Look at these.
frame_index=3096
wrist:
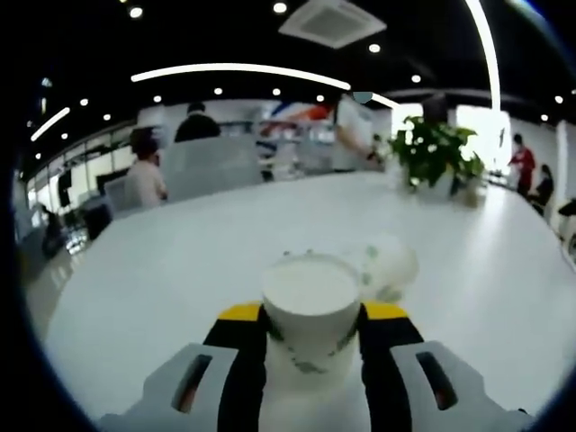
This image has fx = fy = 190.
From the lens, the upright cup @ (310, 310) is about 0.078 m away.
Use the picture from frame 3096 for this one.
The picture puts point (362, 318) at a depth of 0.091 m.
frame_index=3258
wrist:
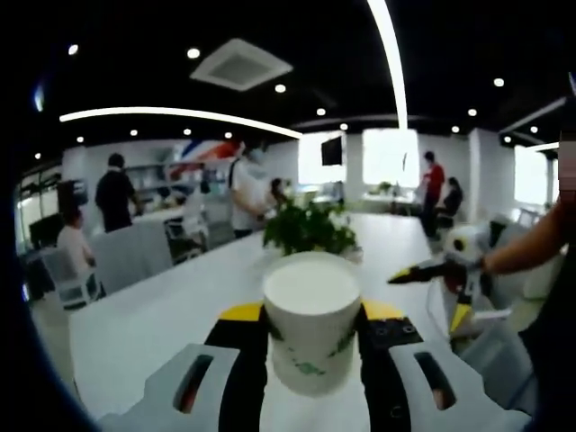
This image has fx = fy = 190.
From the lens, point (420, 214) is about 2.936 m away.
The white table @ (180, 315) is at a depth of 0.483 m.
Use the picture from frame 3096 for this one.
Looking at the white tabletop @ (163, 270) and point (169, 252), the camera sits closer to the white tabletop @ (163, 270).
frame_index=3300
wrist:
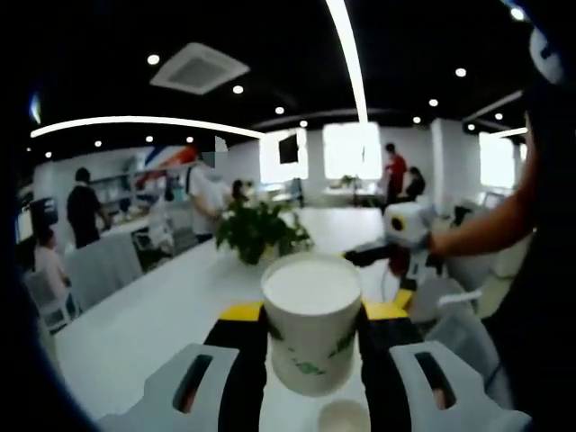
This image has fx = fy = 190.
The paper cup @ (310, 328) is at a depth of 0.076 m.
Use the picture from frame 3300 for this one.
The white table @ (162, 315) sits 0.472 m from the camera.
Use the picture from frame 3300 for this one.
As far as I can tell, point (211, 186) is 1.372 m from the camera.
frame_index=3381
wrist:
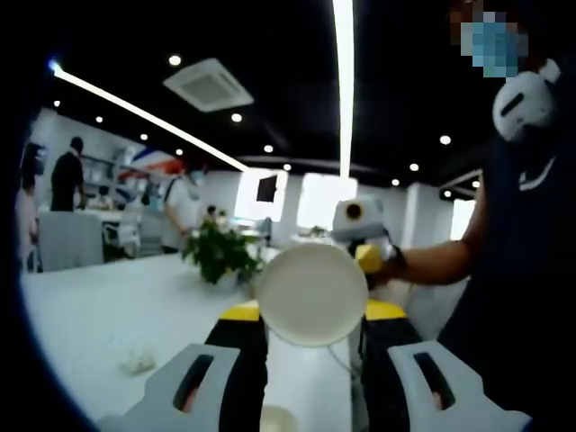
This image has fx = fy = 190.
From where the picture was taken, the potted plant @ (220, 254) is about 0.688 m away.
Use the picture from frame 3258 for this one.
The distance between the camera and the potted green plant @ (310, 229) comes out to 0.707 m.
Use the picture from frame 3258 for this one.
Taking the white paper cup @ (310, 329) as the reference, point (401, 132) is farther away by 4.476 m.
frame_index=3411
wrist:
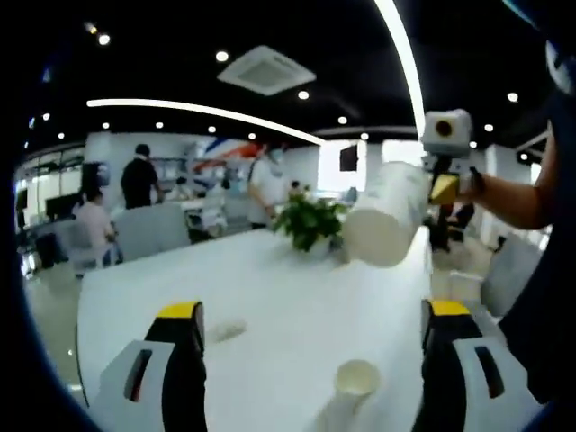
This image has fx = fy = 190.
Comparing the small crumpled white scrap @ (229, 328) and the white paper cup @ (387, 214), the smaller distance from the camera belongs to the white paper cup.
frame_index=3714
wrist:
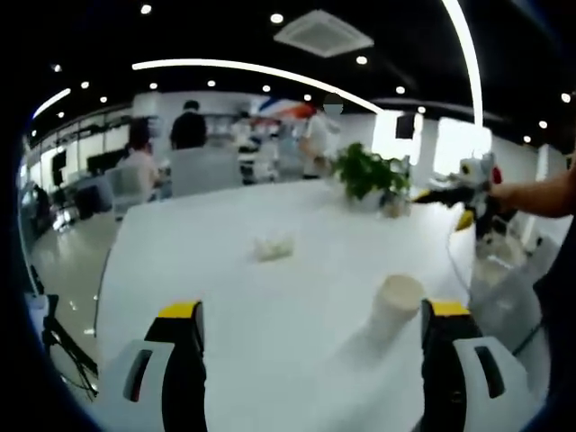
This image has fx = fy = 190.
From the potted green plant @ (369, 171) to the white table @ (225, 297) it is 0.704 m.
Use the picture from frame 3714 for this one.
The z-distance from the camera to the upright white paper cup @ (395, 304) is 0.221 m.
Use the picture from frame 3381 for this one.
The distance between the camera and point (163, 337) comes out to 0.349 m.
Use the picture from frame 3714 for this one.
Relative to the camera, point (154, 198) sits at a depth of 1.528 m.
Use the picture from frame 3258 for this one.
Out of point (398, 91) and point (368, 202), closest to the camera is point (398, 91).
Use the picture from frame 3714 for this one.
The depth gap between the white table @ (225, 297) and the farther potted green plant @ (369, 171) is 0.433 m.
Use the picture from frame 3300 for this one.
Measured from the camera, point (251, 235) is 0.677 m away.
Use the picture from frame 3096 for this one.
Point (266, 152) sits 4.812 m from the camera.
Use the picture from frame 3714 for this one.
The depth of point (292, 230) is 0.632 m.
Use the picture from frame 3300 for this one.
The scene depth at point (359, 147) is 5.093 m.
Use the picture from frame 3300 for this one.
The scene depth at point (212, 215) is 1.317 m.
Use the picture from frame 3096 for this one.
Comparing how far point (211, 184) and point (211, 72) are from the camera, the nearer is point (211, 184).
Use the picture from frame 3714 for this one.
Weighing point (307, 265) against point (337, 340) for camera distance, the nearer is point (337, 340).
